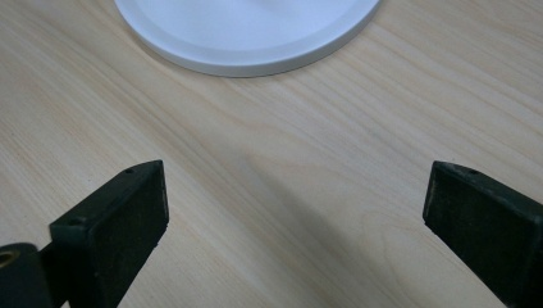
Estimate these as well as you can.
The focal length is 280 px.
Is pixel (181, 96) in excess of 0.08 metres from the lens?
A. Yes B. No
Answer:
A
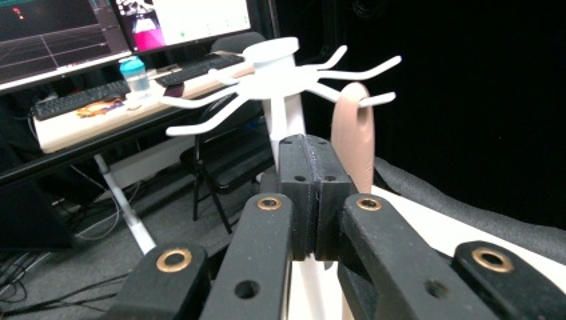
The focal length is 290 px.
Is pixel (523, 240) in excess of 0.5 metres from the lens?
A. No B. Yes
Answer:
B
